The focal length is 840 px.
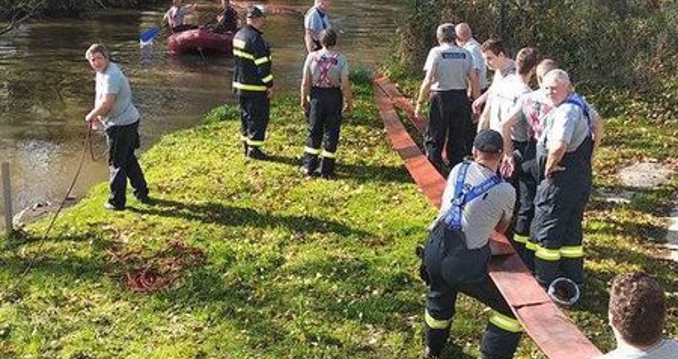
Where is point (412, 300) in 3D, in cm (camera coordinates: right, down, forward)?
(64, 106, 737)

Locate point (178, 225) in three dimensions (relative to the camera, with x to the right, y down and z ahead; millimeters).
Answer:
(-1772, 507, 9298)

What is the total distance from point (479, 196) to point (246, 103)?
6.18 metres

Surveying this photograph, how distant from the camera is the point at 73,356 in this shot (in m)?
6.61

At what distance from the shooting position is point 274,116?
14.2 meters

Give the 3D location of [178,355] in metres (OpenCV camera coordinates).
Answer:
(-1.26, 1.37, 6.59)

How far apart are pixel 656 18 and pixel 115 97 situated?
1011 centimetres

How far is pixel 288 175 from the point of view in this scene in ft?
35.7

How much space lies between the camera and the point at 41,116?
1666cm

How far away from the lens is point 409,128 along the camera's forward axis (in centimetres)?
1328

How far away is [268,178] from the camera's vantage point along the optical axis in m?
10.8

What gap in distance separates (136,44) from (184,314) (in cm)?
1954

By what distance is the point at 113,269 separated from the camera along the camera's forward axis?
825 centimetres

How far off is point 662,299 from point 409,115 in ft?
32.6

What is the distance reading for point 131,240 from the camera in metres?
8.95

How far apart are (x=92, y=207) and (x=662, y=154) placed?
7722 mm

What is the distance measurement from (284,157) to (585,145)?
18.5ft

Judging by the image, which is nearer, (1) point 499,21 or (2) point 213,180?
(2) point 213,180

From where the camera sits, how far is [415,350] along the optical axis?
654 cm

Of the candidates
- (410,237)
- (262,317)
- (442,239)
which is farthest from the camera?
(410,237)

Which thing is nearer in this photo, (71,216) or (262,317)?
(262,317)

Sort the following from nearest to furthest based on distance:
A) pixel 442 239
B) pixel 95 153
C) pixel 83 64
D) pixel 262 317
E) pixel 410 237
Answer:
pixel 442 239
pixel 262 317
pixel 410 237
pixel 95 153
pixel 83 64

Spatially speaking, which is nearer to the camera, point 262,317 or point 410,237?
point 262,317
